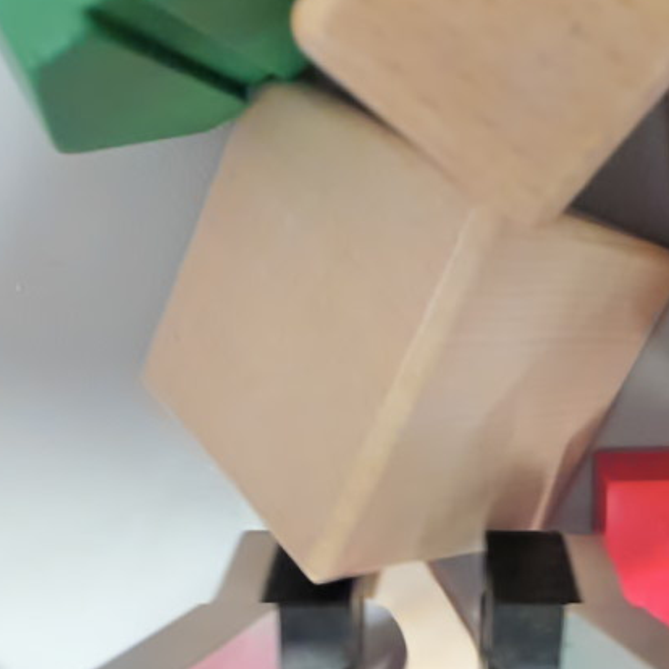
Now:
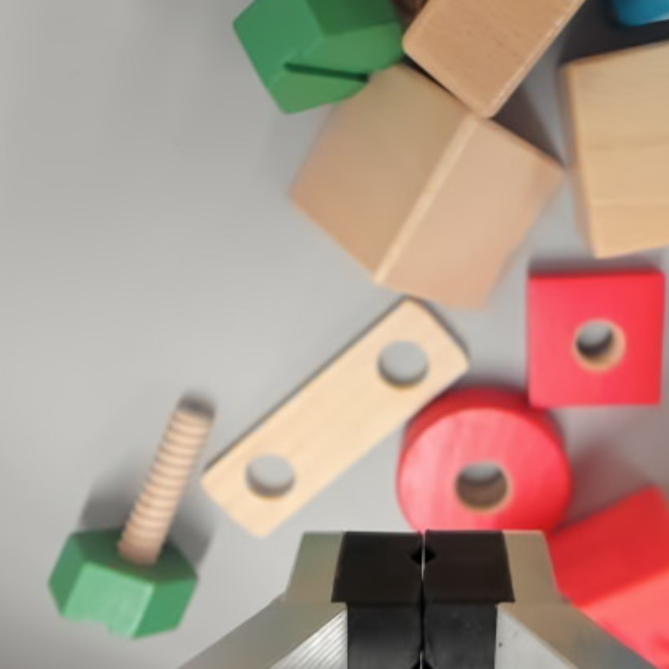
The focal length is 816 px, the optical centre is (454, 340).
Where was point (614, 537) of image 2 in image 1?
out of view
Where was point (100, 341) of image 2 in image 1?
out of view
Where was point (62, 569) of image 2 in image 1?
out of view
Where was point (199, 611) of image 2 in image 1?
out of view
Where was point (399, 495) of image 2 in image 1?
out of view
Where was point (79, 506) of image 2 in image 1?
out of view
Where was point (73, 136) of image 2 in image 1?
out of view
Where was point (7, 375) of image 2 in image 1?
out of view
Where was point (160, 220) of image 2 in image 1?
out of view
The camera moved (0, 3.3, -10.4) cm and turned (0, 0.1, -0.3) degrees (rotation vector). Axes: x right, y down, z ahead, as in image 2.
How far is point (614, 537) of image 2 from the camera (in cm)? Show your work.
In image 1: out of view, so can't triangulate
Depth by eye ≈ 21.1 cm
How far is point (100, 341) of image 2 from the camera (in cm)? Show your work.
In image 1: out of view, so can't triangulate
Depth by eye ≈ 22.1 cm
